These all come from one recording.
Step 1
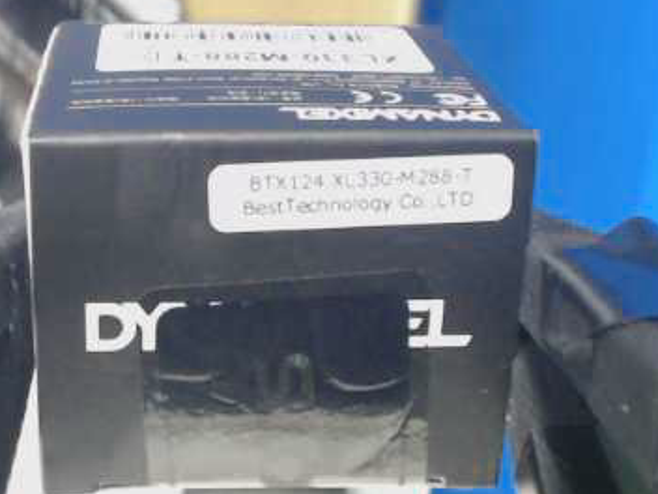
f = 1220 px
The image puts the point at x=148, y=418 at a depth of 141 millimeters.
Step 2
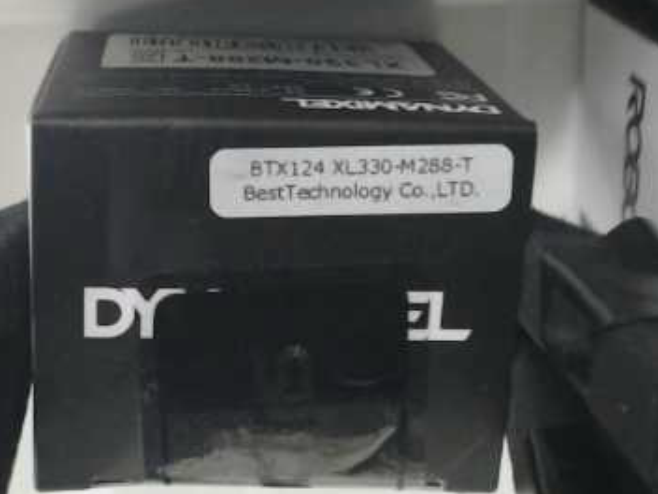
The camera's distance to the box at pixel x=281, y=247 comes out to 142 millimeters.
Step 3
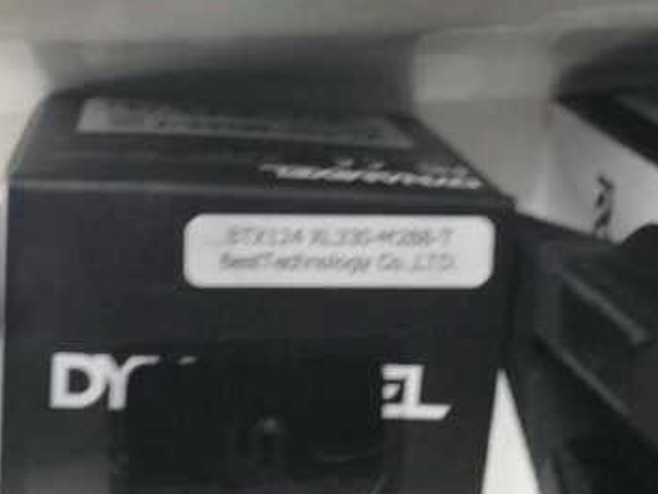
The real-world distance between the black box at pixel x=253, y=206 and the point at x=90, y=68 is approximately 50 millimeters.
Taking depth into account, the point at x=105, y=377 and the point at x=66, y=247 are 16 millimeters apart.
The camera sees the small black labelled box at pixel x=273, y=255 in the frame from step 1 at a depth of 133 millimeters.
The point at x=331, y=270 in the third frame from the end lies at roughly 135 millimeters from the camera.
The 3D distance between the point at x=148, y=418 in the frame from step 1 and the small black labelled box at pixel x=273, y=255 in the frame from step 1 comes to 25 millimeters.
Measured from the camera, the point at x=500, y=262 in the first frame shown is 138 millimeters away.
